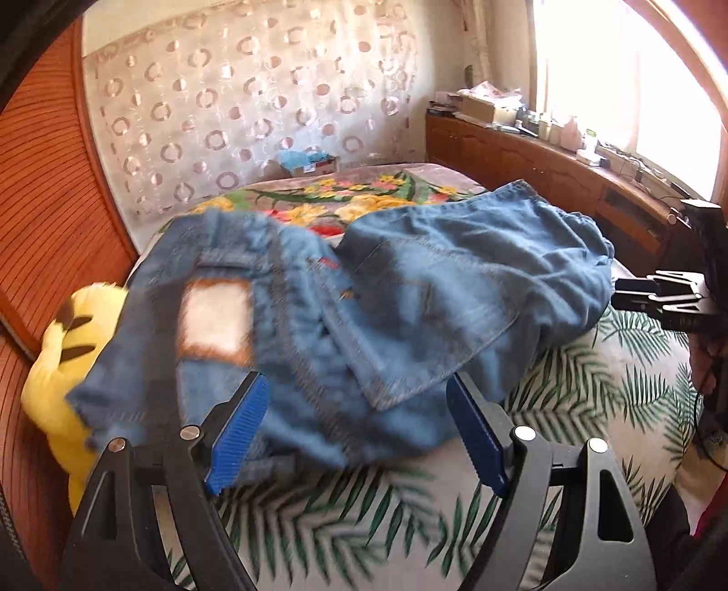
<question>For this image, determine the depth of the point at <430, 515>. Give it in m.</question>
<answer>0.133 m</answer>
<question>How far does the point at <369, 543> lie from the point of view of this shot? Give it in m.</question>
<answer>0.123 m</answer>
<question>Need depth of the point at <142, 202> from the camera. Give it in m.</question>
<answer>1.423 m</answer>
